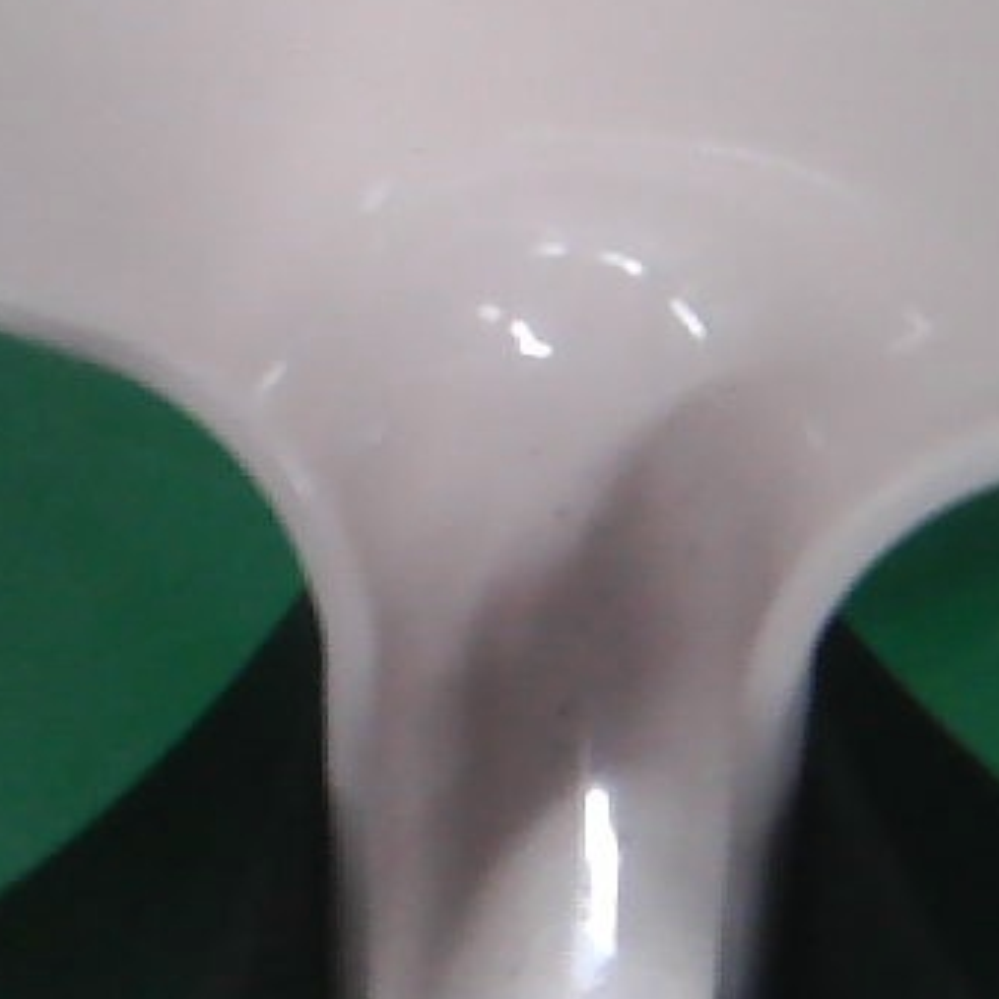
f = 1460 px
* **the dustpan located at (539, 837) distance (gripper tips):** 2 centimetres.
